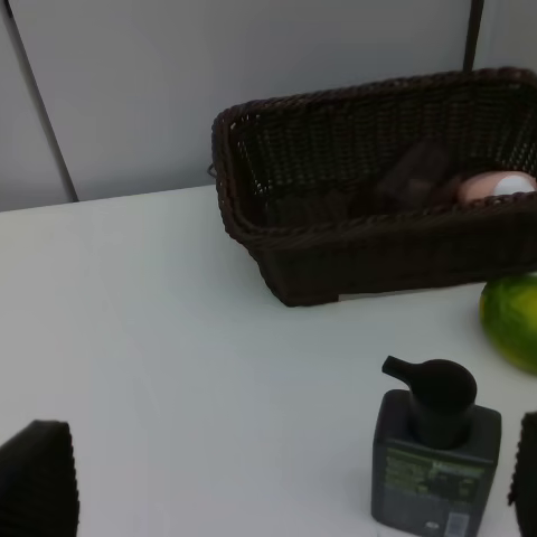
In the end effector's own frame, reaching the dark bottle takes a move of 7.9 cm right, 13.8 cm down and 18.1 cm forward.
